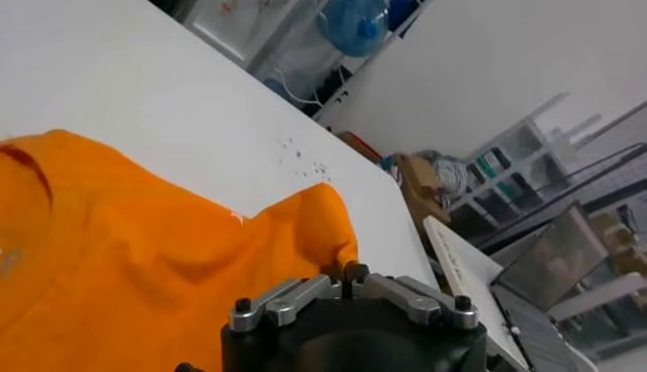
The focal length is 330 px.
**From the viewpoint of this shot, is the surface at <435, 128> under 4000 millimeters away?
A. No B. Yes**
B

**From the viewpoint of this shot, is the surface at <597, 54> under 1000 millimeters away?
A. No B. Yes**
A

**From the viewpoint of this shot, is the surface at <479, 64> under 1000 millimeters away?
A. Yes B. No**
B

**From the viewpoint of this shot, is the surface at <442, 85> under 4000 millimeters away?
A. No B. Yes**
B

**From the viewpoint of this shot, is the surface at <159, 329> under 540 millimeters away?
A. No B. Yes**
B

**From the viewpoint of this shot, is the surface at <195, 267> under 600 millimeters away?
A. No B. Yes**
B

